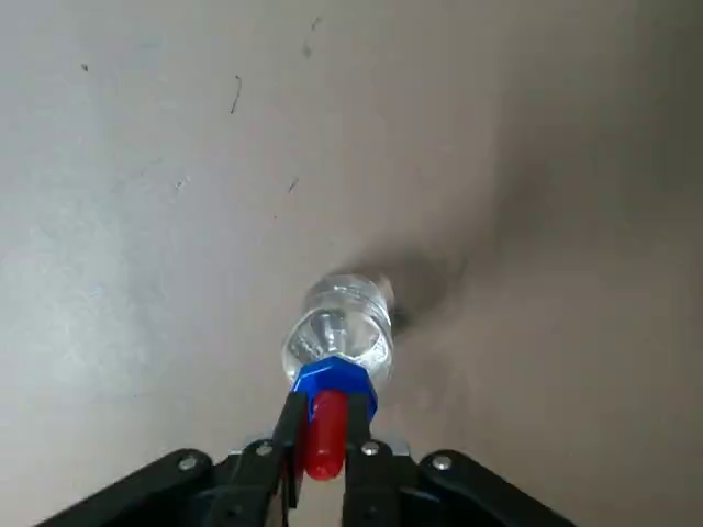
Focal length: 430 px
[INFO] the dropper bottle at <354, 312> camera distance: 215 mm
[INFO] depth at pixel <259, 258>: 262 mm
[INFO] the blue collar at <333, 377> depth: 164 mm
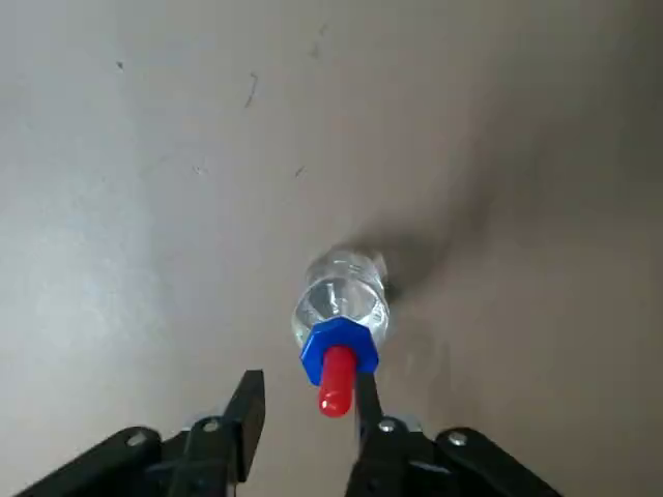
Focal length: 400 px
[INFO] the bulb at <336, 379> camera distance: 165 mm
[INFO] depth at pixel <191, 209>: 276 mm
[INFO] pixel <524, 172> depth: 265 mm
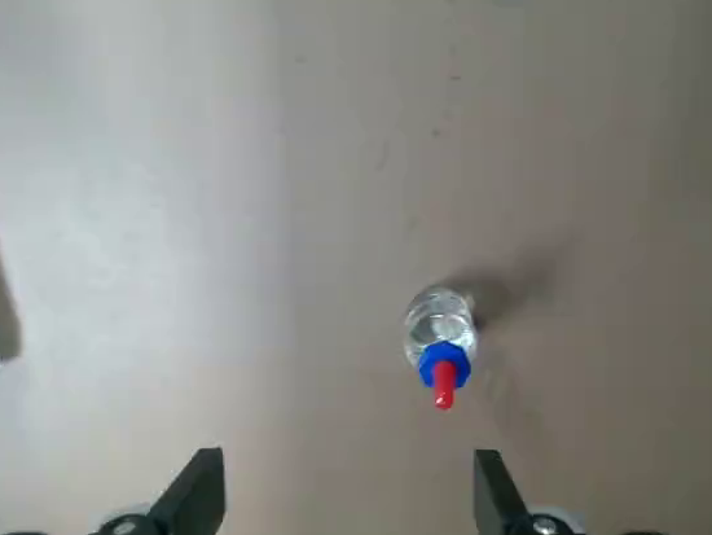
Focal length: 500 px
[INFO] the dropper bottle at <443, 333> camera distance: 364 mm
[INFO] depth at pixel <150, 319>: 470 mm
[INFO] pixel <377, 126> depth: 404 mm
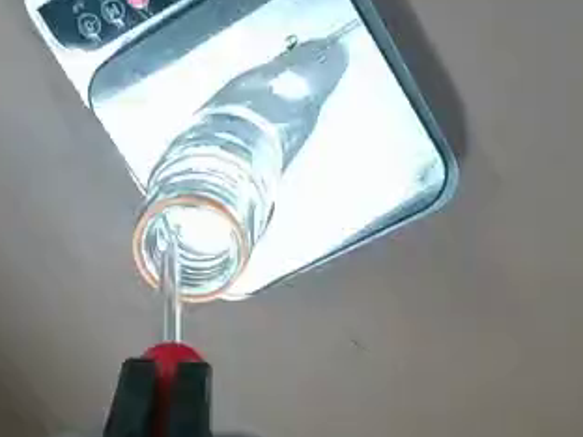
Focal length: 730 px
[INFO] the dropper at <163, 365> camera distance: 147 mm
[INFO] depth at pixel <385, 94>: 338 mm
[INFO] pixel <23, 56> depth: 366 mm
